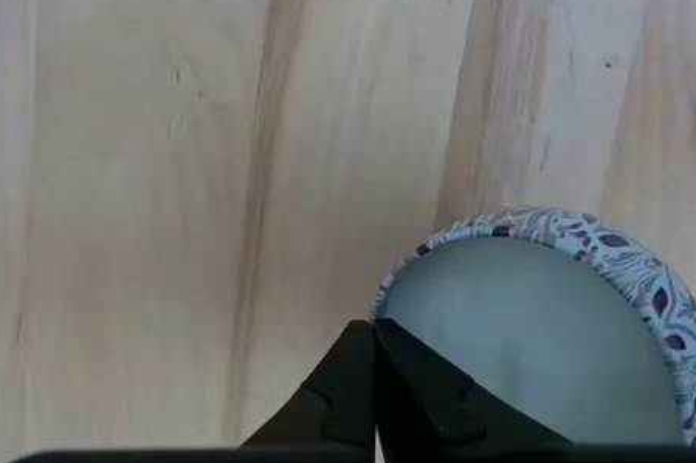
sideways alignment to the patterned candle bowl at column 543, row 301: right by 3.8 cm
